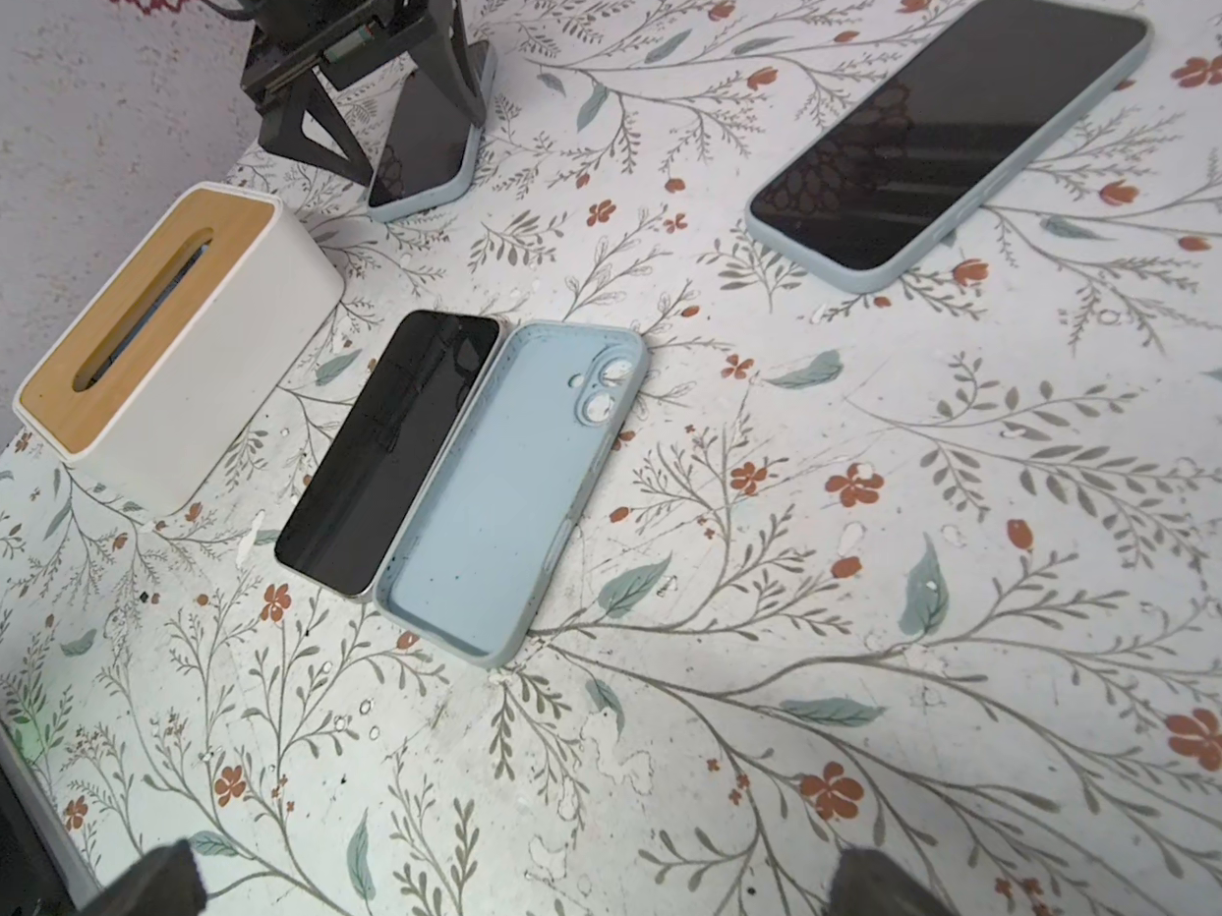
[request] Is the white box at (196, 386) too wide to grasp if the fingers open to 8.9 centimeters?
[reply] yes
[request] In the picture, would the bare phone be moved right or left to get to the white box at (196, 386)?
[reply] left
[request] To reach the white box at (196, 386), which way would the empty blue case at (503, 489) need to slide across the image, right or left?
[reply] left
